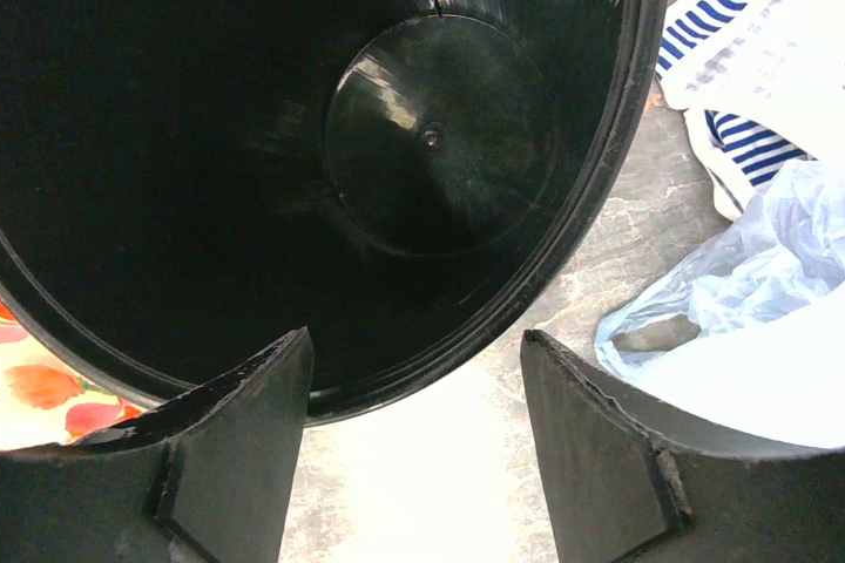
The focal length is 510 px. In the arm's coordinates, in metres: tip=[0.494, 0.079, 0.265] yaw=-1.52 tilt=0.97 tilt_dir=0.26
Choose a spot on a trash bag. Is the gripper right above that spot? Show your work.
Trash bag: at (795, 290)
Where the gripper would land: (511, 322)
Error right in the picture: about 0.146 m
Error up in the picture: about 0.020 m
Picture right, in the arm's axes = (cos(yaw), sin(yaw)) = (cos(-1.52), sin(-1.52)) = (0.051, -0.999)
Picture up, in the arm's axes = (-sin(yaw), cos(yaw)) = (0.999, 0.051)
Move = error right * picture right + error up * picture up = 0.146 * (0.051, -0.999) + 0.020 * (0.999, 0.051) = (0.027, -0.145) m
Goal = tip + move = (0.494, 0.079) + (0.027, -0.145) = (0.521, -0.066) m
Length of the move = sqrt(0.027^2 + (-0.145)^2) = 0.147 m
Lined up (within 0.02 m)? 0.147 >= 0.02, so no
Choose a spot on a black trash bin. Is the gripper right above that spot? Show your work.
Black trash bin: at (231, 170)
Where the gripper would land: (511, 322)
Error right in the picture: about -0.114 m
Error up in the picture: about 0.077 m
Picture right, in the arm's axes = (cos(yaw), sin(yaw)) = (cos(-1.52), sin(-1.52)) = (0.051, -0.999)
Picture up, in the arm's axes = (-sin(yaw), cos(yaw)) = (0.999, 0.051)
Move = error right * picture right + error up * picture up = -0.114 * (0.051, -0.999) + 0.077 * (0.999, 0.051) = (0.071, 0.118) m
Goal = tip + move = (0.494, 0.079) + (0.071, 0.118) = (0.565, 0.197) m
Length of the move = sqrt(0.071^2 + 0.118^2) = 0.138 m
Lined up (within 0.02 m)? 0.138 >= 0.02, so no
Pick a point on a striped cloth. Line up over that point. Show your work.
Striped cloth: at (757, 149)
Where the gripper would land: (511, 322)
Error right in the picture: about 0.160 m
Error up in the picture: about 0.113 m
Picture right, in the arm's axes = (cos(yaw), sin(yaw)) = (cos(-1.52), sin(-1.52)) = (0.051, -0.999)
Picture up, in the arm's axes = (-sin(yaw), cos(yaw)) = (0.999, 0.051)
Move = error right * picture right + error up * picture up = 0.160 * (0.051, -0.999) + 0.113 * (0.999, 0.051) = (0.121, -0.154) m
Goal = tip + move = (0.494, 0.079) + (0.121, -0.154) = (0.615, -0.075) m
Length of the move = sqrt(0.121^2 + (-0.154)^2) = 0.196 m
Lined up to begin with (within 0.02 m)? 0.196 >= 0.02, so no
